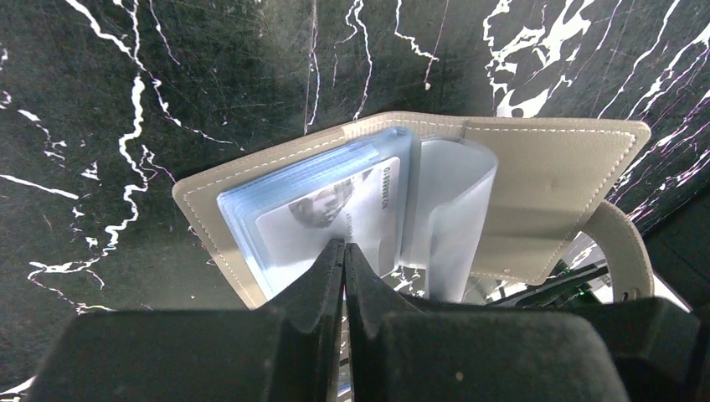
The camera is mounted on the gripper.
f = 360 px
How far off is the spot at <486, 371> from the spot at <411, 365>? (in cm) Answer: 0.6
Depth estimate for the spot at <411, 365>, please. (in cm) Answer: 3.0
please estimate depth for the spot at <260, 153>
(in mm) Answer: 116
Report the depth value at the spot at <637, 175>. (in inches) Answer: 10.7
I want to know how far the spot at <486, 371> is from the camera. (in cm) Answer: 3.0
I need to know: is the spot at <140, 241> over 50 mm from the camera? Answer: yes
